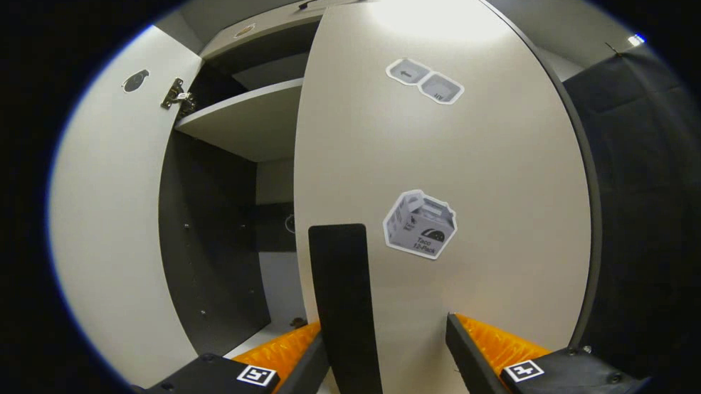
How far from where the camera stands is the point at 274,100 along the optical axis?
27.9 centimetres

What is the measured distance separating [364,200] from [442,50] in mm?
182

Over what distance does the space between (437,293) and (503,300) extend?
0.054 meters

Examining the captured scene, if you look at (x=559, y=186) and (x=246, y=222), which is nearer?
(x=559, y=186)

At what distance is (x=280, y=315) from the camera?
1.552 feet

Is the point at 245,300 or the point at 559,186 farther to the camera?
the point at 245,300

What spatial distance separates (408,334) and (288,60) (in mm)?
523

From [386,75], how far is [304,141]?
0.299 ft

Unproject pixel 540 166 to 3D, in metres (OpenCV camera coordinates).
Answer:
(0.145, -0.032, 0.131)

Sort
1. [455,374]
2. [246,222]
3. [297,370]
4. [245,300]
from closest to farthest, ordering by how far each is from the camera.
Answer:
[297,370] → [455,374] → [245,300] → [246,222]

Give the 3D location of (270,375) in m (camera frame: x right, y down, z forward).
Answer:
(-0.037, 0.078, 0.059)

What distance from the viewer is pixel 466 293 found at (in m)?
0.127

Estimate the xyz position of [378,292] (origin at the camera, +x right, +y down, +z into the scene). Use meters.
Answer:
(0.017, 0.071, 0.137)

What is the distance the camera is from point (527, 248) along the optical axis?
12.4cm

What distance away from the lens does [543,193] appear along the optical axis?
0.128 m

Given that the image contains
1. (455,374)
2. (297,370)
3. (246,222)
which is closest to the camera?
(297,370)

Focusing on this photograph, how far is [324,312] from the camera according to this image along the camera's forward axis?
0.387 feet

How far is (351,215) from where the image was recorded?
0.488 ft

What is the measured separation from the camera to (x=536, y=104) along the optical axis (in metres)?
0.138

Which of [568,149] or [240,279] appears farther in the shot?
[240,279]

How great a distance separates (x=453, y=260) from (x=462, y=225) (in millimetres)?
27

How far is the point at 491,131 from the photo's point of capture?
14.3 centimetres

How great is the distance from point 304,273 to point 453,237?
4.11 inches
